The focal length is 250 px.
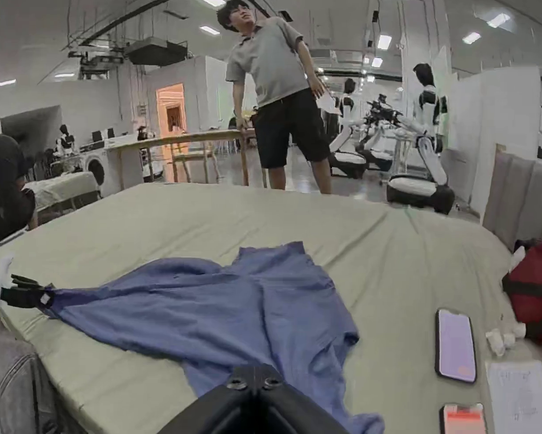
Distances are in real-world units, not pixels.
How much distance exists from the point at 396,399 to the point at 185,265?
490mm

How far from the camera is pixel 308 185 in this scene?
338.8 centimetres

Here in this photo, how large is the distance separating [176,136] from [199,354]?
7.173ft

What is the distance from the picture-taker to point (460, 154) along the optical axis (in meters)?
2.814

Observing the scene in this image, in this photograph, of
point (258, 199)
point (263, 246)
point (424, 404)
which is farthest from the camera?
point (258, 199)

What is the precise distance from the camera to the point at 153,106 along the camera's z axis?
23.717ft

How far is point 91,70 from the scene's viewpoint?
5597mm

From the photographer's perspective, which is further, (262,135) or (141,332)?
(262,135)

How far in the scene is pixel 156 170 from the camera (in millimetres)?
4160

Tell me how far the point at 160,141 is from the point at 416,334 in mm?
2451

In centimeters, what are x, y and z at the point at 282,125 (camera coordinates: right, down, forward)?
(8.0, -63.2, 166.4)

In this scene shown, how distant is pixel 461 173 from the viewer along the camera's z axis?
279.6 cm

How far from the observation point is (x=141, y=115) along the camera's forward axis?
7.141 meters

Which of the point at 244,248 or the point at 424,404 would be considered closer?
the point at 424,404

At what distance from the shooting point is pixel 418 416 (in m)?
0.217

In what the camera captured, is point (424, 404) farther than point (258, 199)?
No

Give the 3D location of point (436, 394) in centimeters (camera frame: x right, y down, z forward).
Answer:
(24.6, 23.7, 24.4)

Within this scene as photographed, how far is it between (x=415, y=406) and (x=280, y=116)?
1.681m

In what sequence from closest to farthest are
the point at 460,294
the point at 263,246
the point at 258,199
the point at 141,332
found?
1. the point at 141,332
2. the point at 460,294
3. the point at 263,246
4. the point at 258,199

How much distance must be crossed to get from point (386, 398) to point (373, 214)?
0.747 metres

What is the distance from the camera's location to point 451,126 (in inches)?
109.22

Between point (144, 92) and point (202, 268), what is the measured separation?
28.758ft

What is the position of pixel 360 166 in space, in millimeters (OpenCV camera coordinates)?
(1373, -808, 3688)
